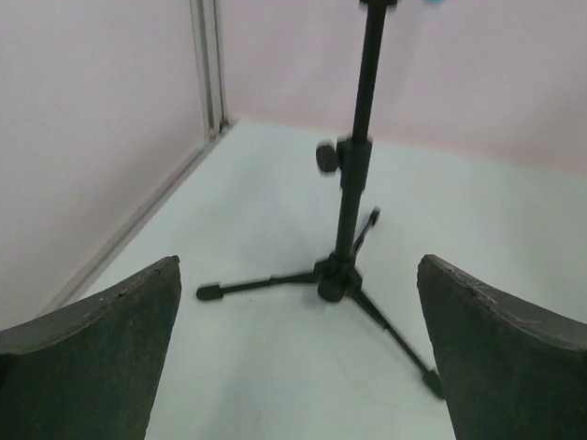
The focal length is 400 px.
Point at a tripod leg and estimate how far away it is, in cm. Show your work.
Position in the image: (208, 292)
Edge pixels: (196, 294), (317, 275)
Size in pixels = √((317 − 196)² + (294 − 275)²) = 122 px
Physical size ≈ 10.6 cm
Depth = focal length × physical size ÷ size in pixels = 400 × 10.6 ÷ 122 = 34.8 cm
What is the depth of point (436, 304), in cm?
13.0
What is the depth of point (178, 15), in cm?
51.3
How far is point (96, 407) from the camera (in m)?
0.088
